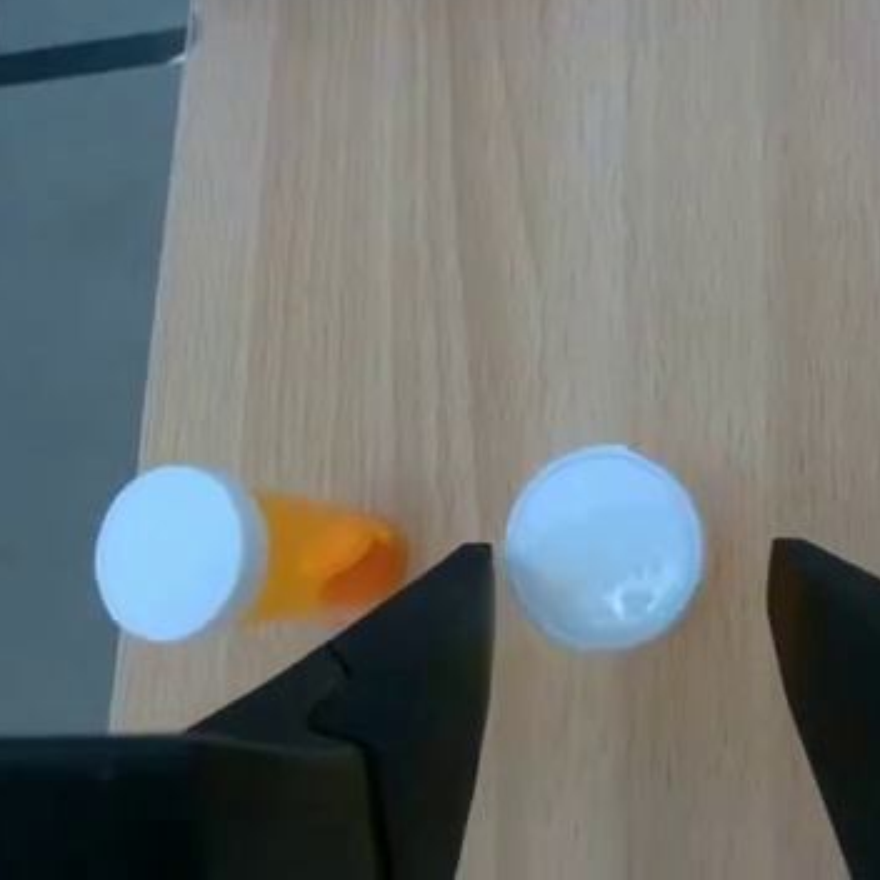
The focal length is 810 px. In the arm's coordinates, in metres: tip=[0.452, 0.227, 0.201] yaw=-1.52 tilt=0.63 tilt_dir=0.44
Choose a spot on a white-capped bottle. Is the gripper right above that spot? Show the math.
White-capped bottle: at (603, 553)
Going straight down, the gripper lands at: (630, 578)
Gap right in the image ≈ -0.002 m
Gap up in the image ≈ 0.003 m
Image right, in the arm's axes = (cos(yaw), sin(yaw)) = (cos(-1.52), sin(-1.52)) = (0.051, -0.999)
Image up, in the arm's axes = (-sin(yaw), cos(yaw)) = (0.999, 0.051)
Move = gap right × image right + gap up × image up = -0.002 × (0.051, -0.999) + 0.003 × (0.999, 0.051) = (0.003, 0.002) m
New position = tip + move = (0.452, 0.227) + (0.003, 0.002) = (0.455, 0.229) m
Length of the move = √(0.003² + 0.002²) = 0.004 m
Lined up (within 0.02 m)? 0.004 < 0.02, so yes
